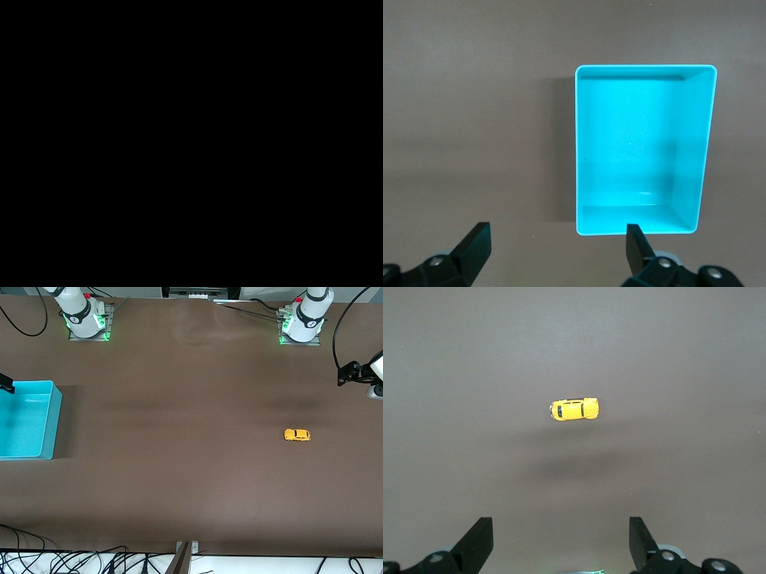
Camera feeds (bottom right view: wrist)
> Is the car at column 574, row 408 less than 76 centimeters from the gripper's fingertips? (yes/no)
Yes
